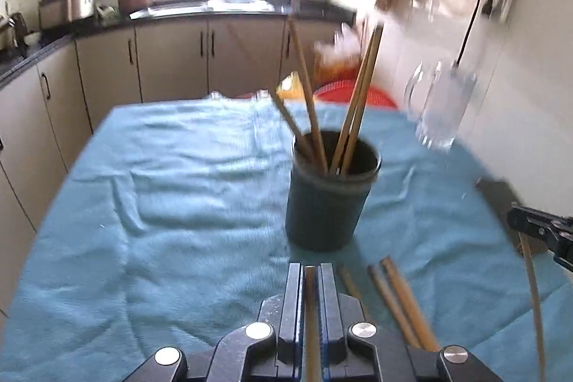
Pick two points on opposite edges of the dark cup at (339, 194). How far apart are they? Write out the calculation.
True span ≈ 7.0 cm
Edge pixels: (289, 190), (366, 197)
Apparent span = √((366 − 289)² + (197 − 190)²) = 77 px
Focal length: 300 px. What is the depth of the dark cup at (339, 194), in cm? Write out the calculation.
Distance = focal length × true span ÷ apparent span = 300 × 7.0 ÷ 77 = 27.3 cm
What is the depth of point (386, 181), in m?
0.411
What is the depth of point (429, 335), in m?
0.234
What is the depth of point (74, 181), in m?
0.309
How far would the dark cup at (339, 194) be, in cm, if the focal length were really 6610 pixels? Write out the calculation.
Distance = focal length × true span ÷ apparent span = 6610 × 7.0 ÷ 77 = 600.9 cm
